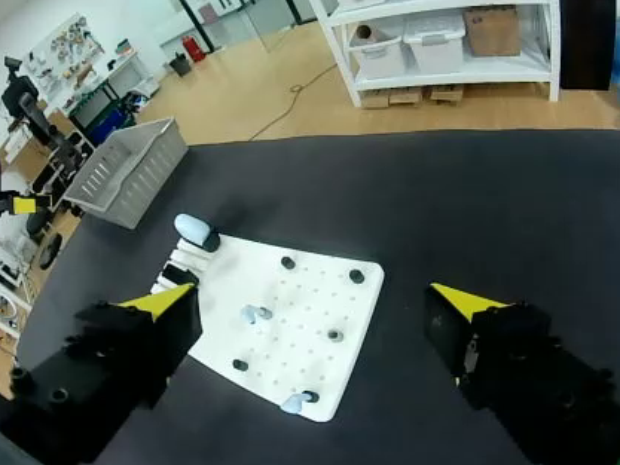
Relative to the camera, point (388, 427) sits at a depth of 21.5 cm.
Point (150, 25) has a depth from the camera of 344.2 cm.
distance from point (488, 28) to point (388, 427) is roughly 165.2 cm
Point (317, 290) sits 31.0 cm from the camera.
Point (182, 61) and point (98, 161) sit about 379.0 cm from each other.
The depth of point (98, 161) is 69.9 cm.
